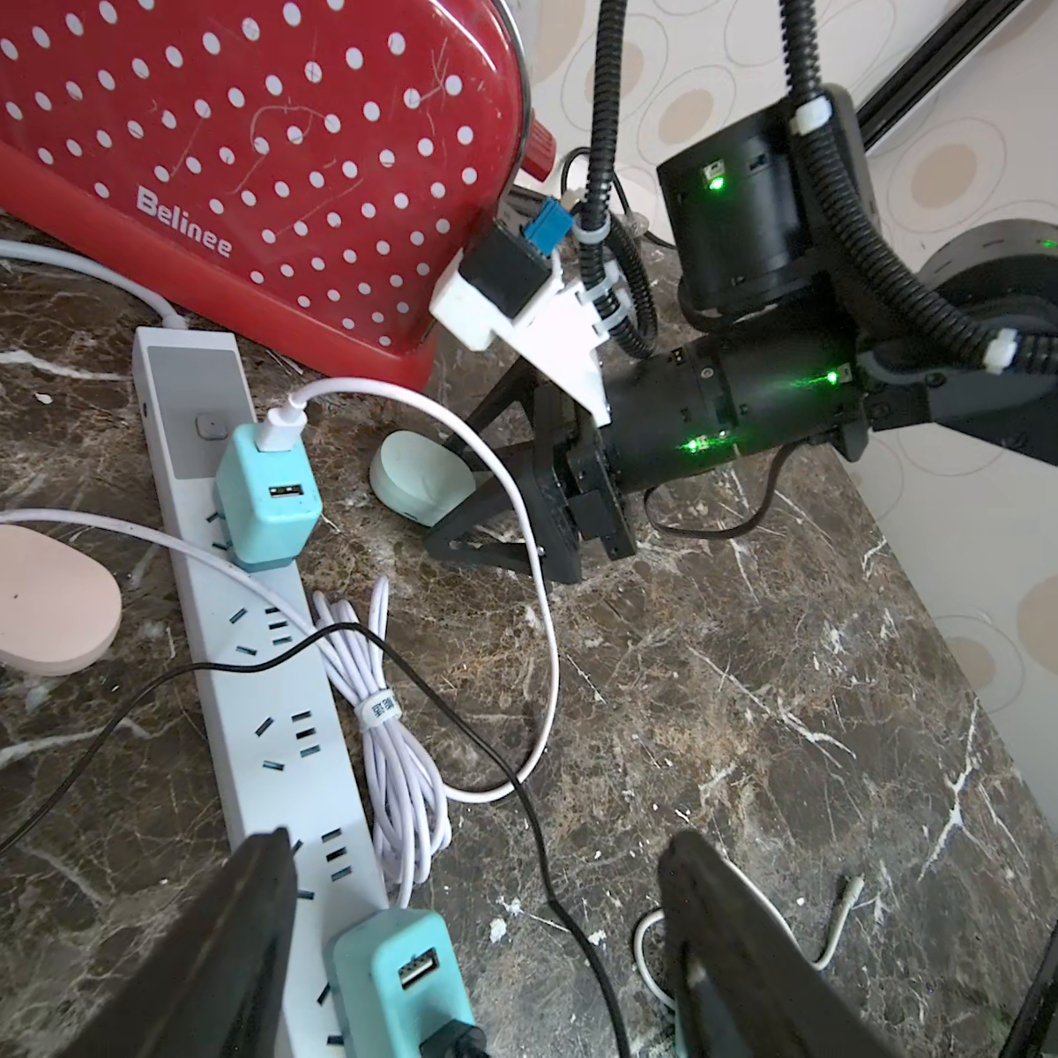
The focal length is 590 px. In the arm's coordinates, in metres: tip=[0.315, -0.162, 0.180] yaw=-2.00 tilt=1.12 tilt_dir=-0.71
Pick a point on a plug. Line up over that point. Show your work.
Plug: at (264, 482)
Where the gripper would land: (246, 909)
Offset right in the picture ~ -0.033 m (as if seen from straight overhead; perspective puts the point's pixel right of the landing spot)
Offset up in the picture ~ 0.121 m
Picture right, in the arm's axes = (cos(yaw), sin(yaw)) = (cos(-2.00), sin(-2.00)) = (-0.416, -0.909)
Picture up, in the arm's axes = (-sin(yaw), cos(yaw)) = (0.909, -0.416)
Move = offset right * picture right + offset up * picture up = -0.033 * (-0.416, -0.909) + 0.121 * (0.909, -0.416) = (0.124, -0.020) m
Target = tip + move = (0.315, -0.162) + (0.124, -0.020) = (0.439, -0.182) m
Length of the move = sqrt(0.124**2 + (-0.020)**2) = 0.126 m
Lined up before moving (within 0.02 m)? 0.126 >= 0.02, so no
